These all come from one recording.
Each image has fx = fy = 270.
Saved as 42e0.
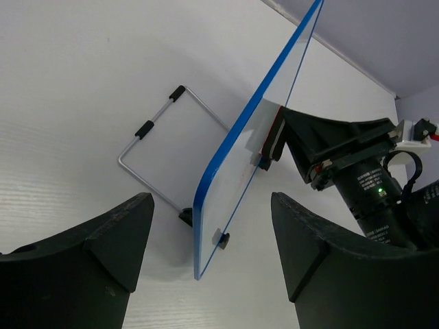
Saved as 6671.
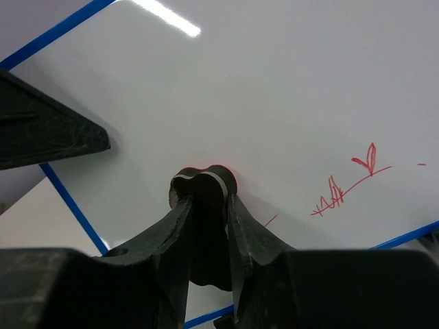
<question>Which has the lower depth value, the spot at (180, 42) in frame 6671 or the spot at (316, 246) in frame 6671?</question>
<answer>The spot at (180, 42) in frame 6671</answer>
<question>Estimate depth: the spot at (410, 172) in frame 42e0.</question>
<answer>Approx. 30.5 inches</answer>
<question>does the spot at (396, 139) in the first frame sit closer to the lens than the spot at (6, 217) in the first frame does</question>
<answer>No</answer>
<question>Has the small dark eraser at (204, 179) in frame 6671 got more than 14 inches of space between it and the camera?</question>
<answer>No</answer>
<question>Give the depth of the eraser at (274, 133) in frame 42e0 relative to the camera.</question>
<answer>Approx. 13.5 inches</answer>
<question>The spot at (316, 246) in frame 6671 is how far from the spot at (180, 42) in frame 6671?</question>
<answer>Approx. 5.9 inches</answer>
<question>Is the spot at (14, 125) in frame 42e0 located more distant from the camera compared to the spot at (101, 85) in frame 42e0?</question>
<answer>No</answer>
